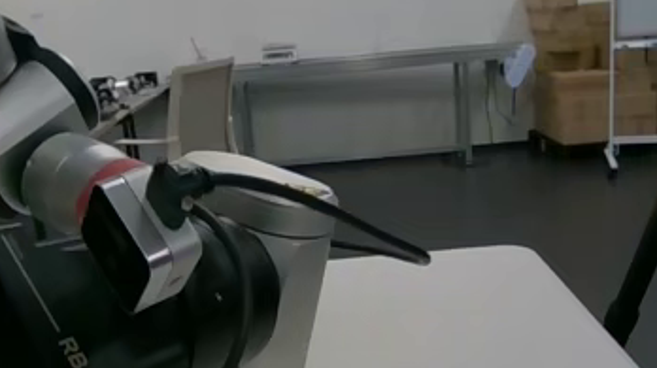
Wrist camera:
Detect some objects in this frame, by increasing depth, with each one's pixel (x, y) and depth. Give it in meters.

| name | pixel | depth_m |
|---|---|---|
| beige chair | [201, 93] | 3.070 |
| cardboard box | [627, 61] | 4.885 |
| cardboard box | [637, 78] | 4.908 |
| cardboard box | [571, 108] | 4.985 |
| long grey table | [250, 76] | 5.177 |
| cardboard box | [548, 61] | 5.217 |

